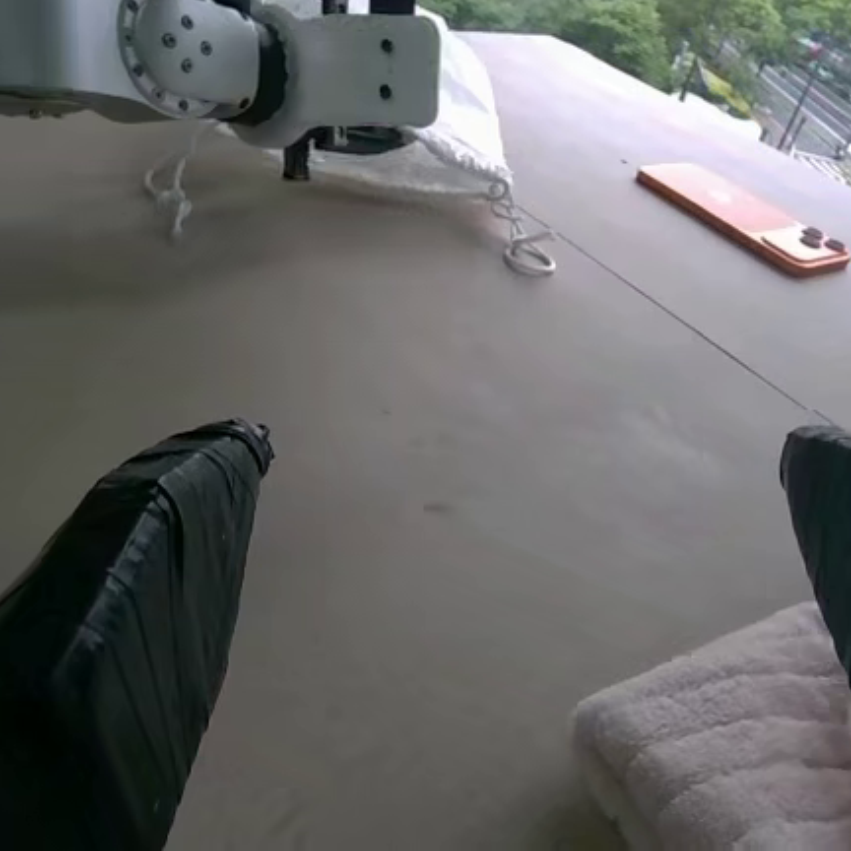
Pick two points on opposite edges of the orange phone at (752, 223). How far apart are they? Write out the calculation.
Actual span: about 15.9 cm
Edges: (643, 165), (837, 269)
Span in the image = sqrt((837 - 643)^2 + (269 - 165)^2) = 220 px
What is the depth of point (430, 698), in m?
0.20
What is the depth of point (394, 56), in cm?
33.7
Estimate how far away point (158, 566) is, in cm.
6.9
